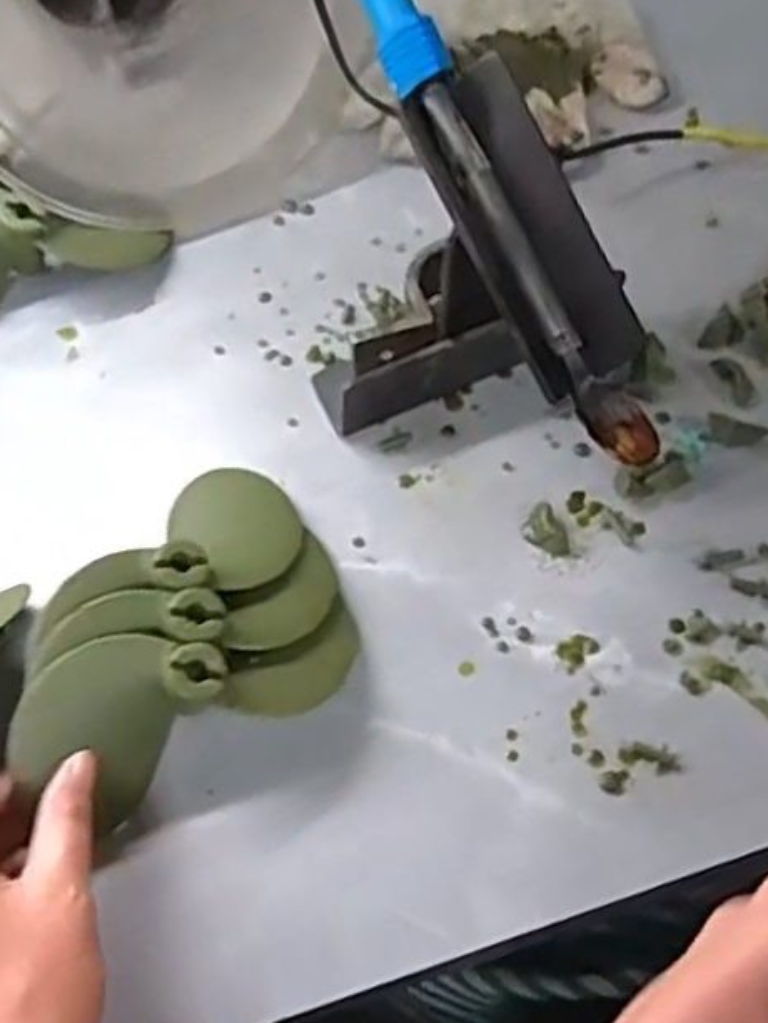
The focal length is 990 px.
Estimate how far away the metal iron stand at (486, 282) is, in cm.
42.5
